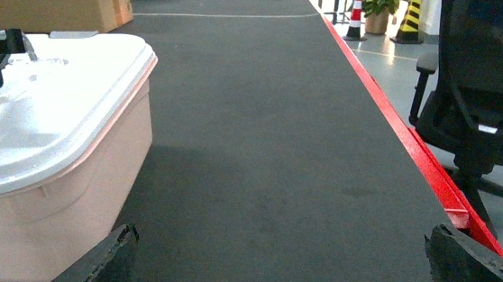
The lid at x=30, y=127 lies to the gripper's left.
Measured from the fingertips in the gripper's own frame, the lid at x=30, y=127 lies 17.9 cm left, 5.0 cm down and 17.1 cm forward.
